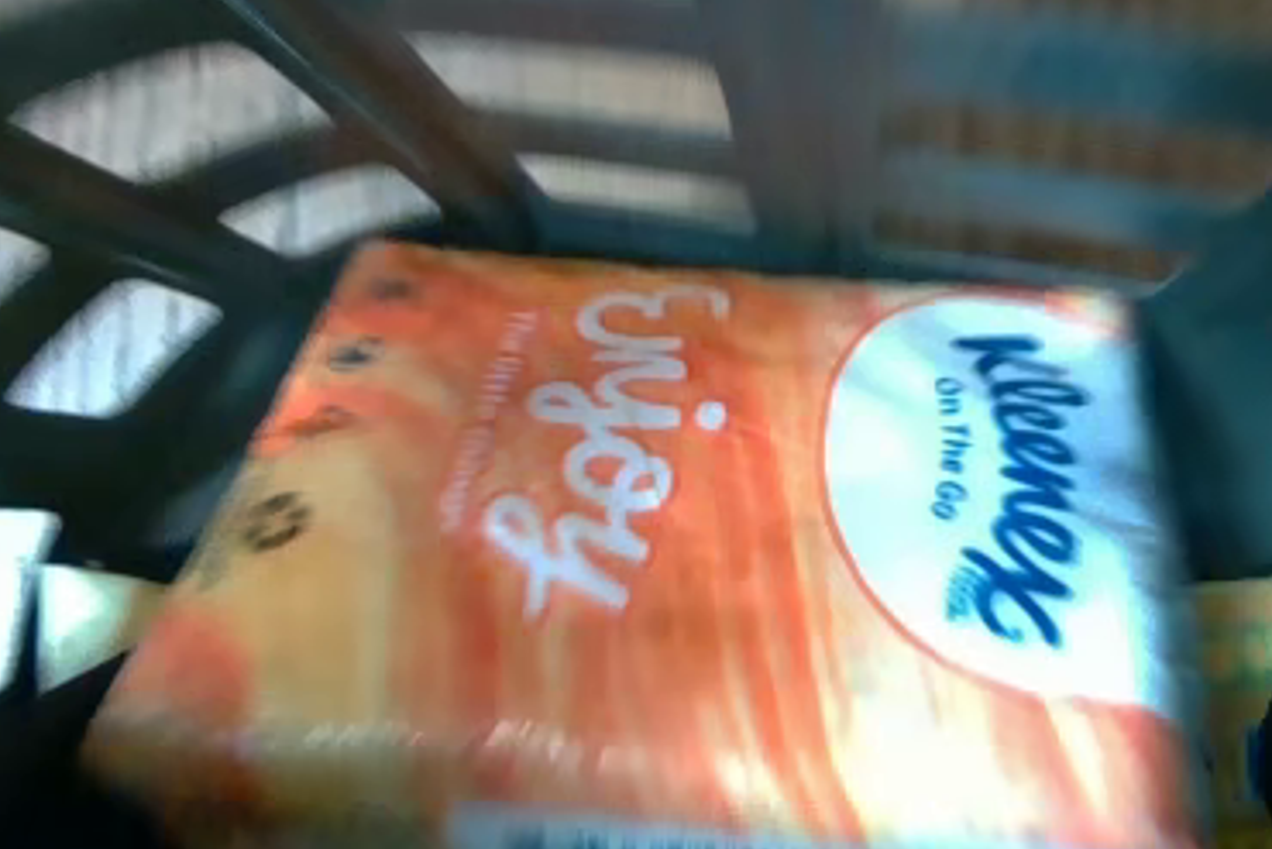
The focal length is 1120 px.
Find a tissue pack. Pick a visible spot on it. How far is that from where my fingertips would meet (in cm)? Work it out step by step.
Where the fingertips would meet: at (708, 716), depth: about 9.5 cm
Tissue pack: at (685, 558), depth: about 7.7 cm
Forward = object depth - fingertip depth = 7.7 - 9.5 = -1.8 cm
Right of the fingertips: about -0.1 cm
Down from the fingertips: about -1.7 cm
Total distance = sqrt(forward^2 + right^2 + down^2) = sqrt((-1.8)^2 + (-0.1)^2 + (-1.7)^2) = 2.5 cm
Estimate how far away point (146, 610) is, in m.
0.105
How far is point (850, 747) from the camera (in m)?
0.068
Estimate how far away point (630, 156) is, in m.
0.083
